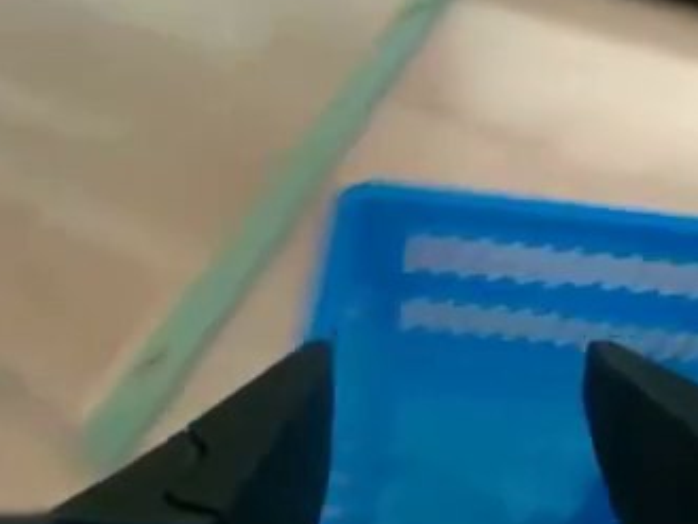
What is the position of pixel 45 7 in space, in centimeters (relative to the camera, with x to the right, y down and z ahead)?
(-12.2, -10.3, 28.7)

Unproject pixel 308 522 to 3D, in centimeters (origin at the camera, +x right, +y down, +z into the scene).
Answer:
(-0.5, 3.4, 9.1)

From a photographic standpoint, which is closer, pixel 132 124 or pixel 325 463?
pixel 325 463

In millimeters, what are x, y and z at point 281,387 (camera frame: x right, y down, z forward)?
(-8, 16, 87)

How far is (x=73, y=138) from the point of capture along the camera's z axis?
0.810 feet

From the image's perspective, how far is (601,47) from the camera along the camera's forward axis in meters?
0.257

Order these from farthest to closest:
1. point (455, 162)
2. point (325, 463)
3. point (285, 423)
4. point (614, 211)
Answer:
point (455, 162) → point (614, 211) → point (325, 463) → point (285, 423)

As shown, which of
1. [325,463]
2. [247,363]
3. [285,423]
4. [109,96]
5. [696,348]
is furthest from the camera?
[109,96]

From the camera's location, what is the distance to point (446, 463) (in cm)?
17.5

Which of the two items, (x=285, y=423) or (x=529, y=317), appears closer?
(x=285, y=423)

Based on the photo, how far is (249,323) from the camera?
203 mm

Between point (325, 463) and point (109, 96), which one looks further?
point (109, 96)

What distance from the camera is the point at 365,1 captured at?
27.9 cm

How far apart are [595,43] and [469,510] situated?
0.184 metres

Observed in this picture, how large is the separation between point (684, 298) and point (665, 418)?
0.097m

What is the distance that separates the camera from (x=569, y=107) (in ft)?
0.794

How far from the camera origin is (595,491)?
0.166 meters

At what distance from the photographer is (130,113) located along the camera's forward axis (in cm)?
25.2

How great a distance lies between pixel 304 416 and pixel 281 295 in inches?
4.90

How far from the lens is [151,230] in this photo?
0.735 feet

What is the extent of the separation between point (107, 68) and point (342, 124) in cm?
9.5

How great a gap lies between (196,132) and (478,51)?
10.9cm

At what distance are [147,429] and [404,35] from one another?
6.71 inches
